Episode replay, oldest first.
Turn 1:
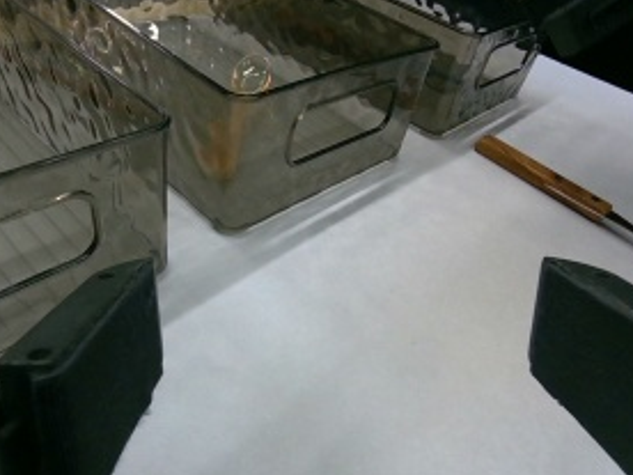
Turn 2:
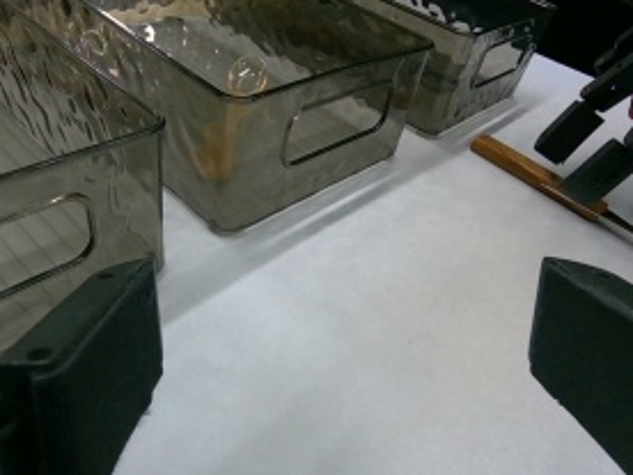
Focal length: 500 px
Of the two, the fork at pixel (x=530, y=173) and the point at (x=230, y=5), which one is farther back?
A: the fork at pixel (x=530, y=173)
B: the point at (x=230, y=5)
B
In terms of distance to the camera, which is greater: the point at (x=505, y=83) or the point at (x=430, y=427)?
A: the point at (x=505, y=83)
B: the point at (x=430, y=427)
A
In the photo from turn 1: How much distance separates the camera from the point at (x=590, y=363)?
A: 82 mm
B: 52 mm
A
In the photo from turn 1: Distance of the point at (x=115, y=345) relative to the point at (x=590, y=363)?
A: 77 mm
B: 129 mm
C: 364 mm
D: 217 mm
A
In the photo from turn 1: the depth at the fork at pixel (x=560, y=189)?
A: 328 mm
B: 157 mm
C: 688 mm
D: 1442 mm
A
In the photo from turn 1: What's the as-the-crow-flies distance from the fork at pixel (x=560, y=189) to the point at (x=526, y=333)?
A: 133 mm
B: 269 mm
A
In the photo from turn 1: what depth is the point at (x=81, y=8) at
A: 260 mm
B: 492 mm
A
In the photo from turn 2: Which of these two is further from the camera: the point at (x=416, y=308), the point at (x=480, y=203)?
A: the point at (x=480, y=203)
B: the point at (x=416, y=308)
A
